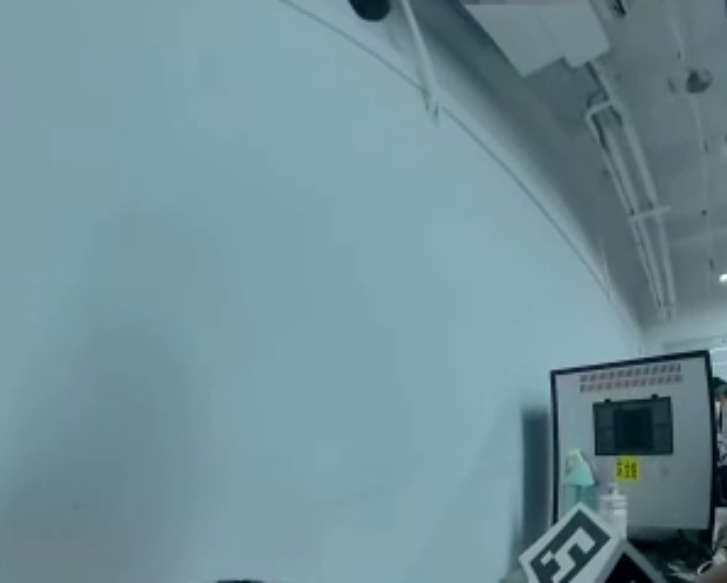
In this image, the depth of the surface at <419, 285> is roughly 33 inches.
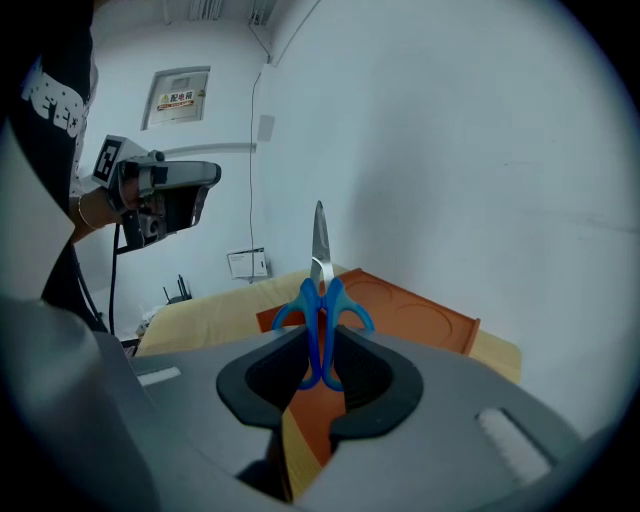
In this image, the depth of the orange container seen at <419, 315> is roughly 7 inches.
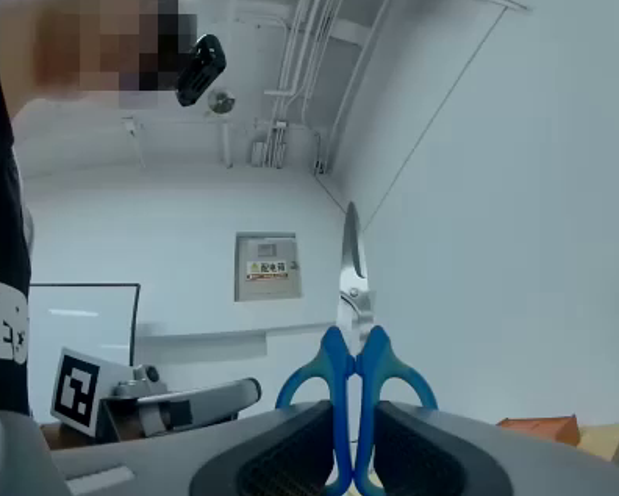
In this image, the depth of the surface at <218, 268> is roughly 68 inches.
